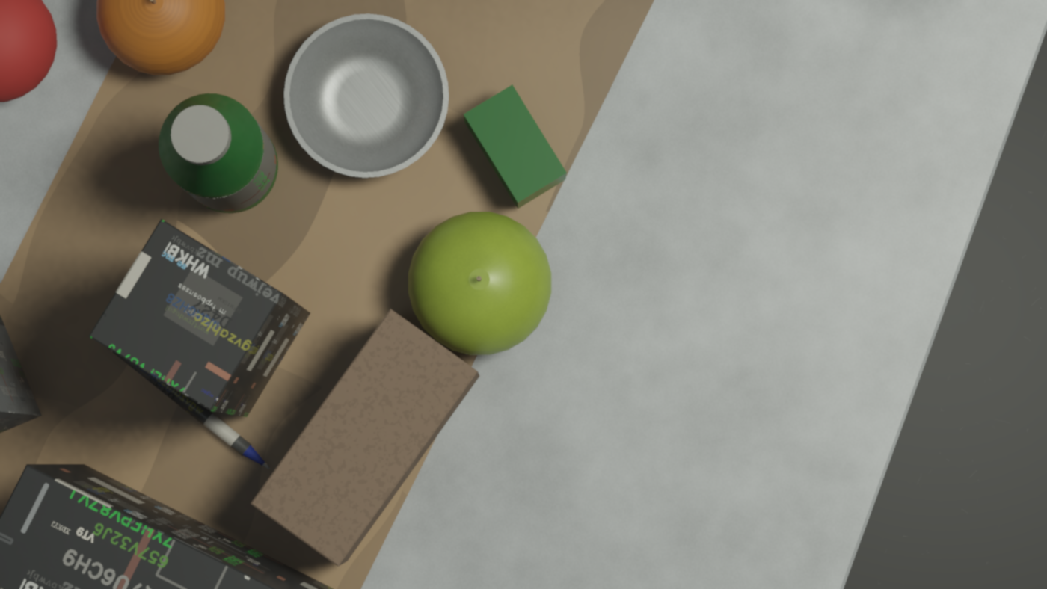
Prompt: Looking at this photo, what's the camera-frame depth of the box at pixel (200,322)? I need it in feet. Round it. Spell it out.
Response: five feet

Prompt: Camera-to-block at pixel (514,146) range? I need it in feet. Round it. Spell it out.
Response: five feet

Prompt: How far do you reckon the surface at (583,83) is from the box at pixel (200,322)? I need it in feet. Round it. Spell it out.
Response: one foot

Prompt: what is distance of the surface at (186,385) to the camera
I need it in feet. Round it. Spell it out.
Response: five feet

